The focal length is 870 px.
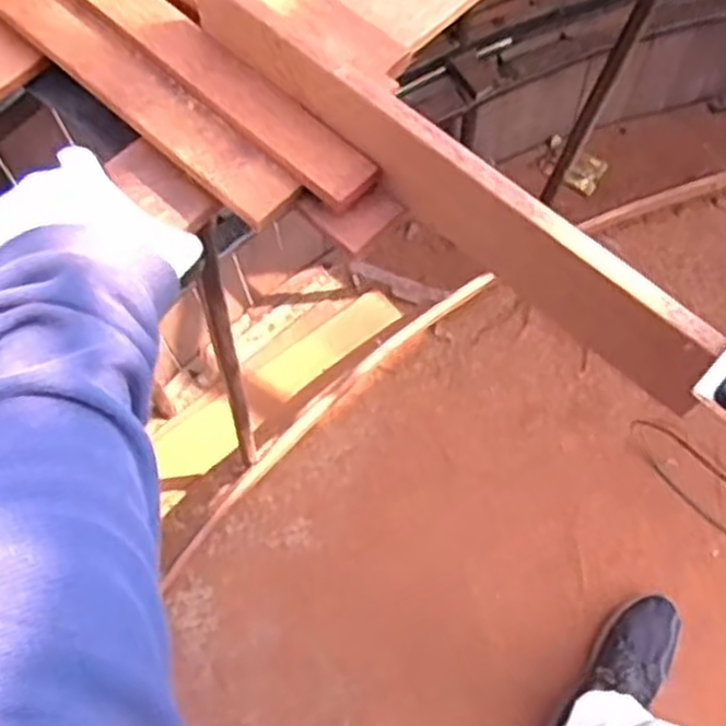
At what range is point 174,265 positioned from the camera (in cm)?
45.4

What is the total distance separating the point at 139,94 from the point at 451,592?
94.5cm

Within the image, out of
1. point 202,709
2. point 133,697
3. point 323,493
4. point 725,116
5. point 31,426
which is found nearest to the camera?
point 133,697

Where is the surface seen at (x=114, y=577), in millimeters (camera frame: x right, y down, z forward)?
(-84, 73, 293)

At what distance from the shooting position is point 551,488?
131.8cm

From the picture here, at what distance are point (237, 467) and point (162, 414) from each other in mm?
136

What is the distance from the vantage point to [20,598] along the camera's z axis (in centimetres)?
26.2

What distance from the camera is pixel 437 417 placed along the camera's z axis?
4.392 feet

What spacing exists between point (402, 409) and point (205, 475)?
12.36 inches

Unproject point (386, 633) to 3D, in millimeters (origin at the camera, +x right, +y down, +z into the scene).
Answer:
(33, 379, 1220)

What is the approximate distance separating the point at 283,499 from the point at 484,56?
0.701 metres

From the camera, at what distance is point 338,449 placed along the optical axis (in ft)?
4.265

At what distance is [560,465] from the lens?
4.357 ft

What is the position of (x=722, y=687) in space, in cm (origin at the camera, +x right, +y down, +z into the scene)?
(50.4, 45.5, 123.8)

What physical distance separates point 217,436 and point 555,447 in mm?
517

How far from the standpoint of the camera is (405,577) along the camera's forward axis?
125.2cm

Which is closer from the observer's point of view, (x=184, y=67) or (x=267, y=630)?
(x=184, y=67)

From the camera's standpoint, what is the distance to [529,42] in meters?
1.268

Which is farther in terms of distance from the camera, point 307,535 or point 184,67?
point 307,535

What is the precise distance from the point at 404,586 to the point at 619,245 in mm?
637

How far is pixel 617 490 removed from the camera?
4.303 feet

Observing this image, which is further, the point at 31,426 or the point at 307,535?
the point at 307,535

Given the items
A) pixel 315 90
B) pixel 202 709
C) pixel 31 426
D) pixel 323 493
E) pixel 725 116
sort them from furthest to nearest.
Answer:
1. pixel 725 116
2. pixel 323 493
3. pixel 202 709
4. pixel 315 90
5. pixel 31 426
